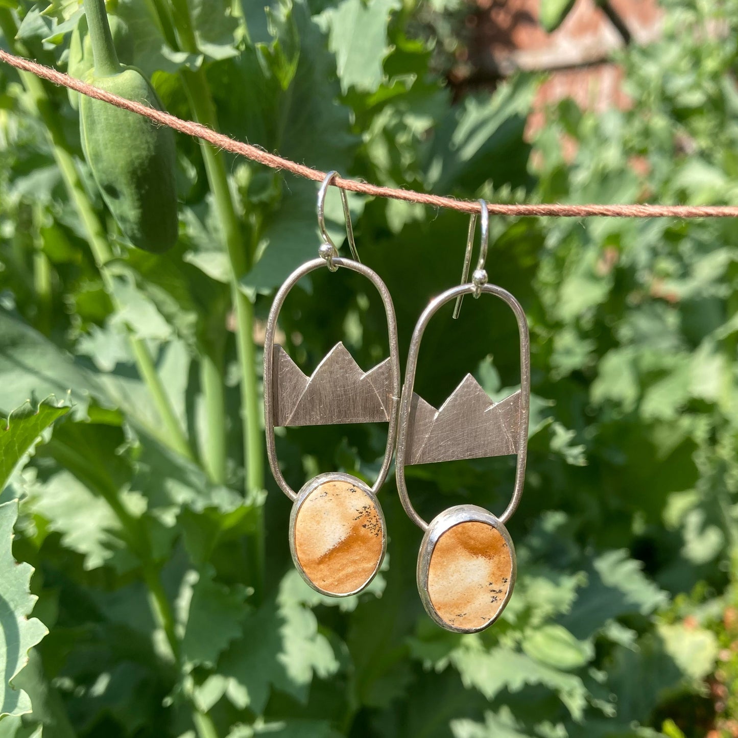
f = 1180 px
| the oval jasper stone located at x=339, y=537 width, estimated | 1.3 cm. |
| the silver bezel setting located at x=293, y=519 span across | 1.4 cm. |
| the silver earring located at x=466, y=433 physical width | 1.8 cm. |
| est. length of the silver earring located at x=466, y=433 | 6.3 cm. |
